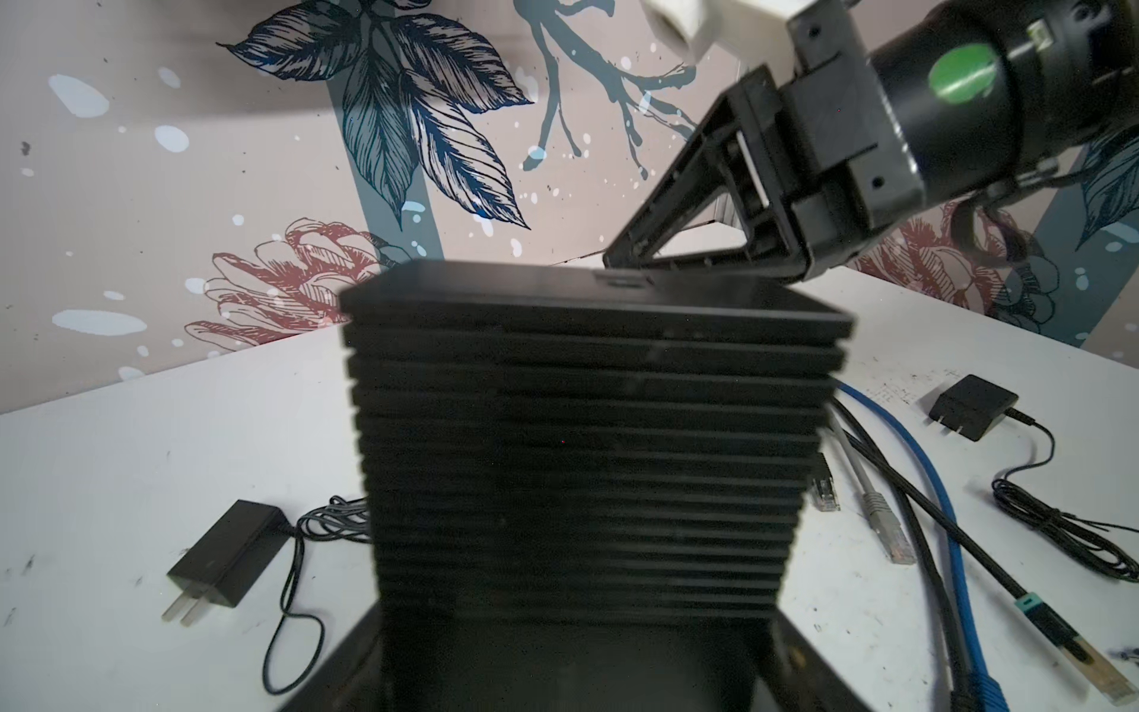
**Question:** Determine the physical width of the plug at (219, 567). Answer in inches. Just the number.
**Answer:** 1.6

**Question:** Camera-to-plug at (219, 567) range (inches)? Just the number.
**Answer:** 9.0

